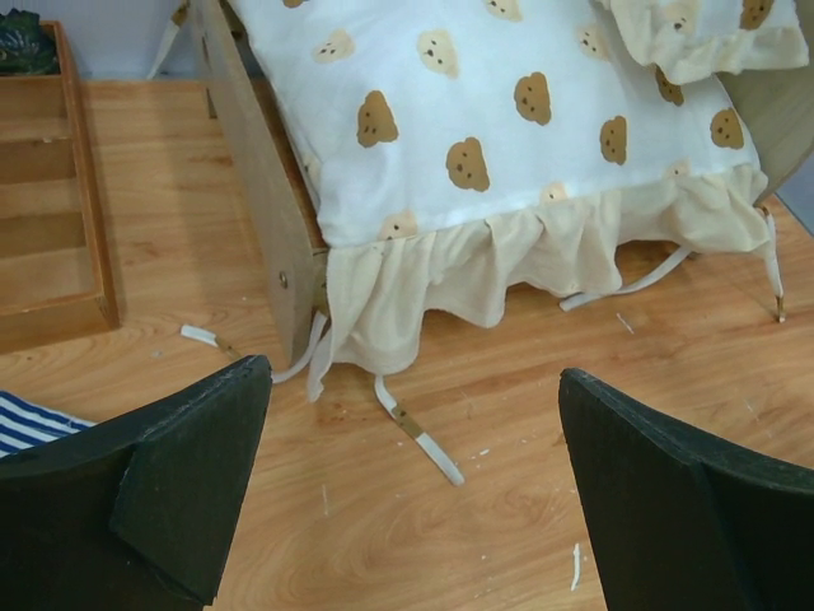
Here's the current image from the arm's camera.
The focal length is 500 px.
Operator question: is the cream bear-print quilt at (487, 143) on the right of the gripper?
A. No B. Yes
B. Yes
Please estimate how far the cream bear-print quilt at (487, 143) lies ahead of the gripper tips along its pointing axis.
A. 45.6 centimetres B. 25.2 centimetres
B. 25.2 centimetres
